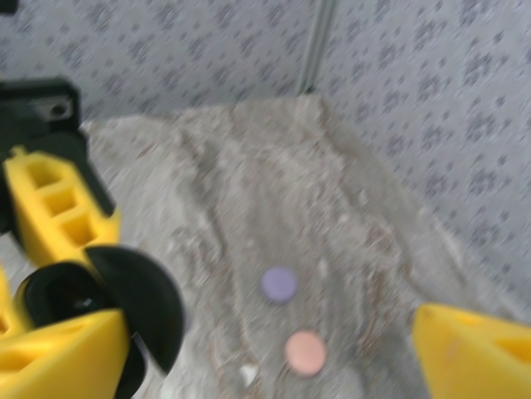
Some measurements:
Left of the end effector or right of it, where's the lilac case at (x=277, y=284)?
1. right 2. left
1
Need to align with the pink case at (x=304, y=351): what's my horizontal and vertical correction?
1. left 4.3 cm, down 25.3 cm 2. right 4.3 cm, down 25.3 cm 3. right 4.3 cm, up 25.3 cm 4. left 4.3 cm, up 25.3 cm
2
